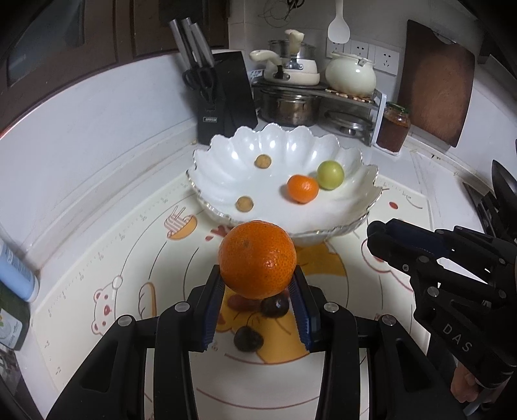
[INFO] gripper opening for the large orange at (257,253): 4 centimetres.
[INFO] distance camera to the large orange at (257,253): 10 centimetres.
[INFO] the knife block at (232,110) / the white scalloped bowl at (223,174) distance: 19 centimetres.
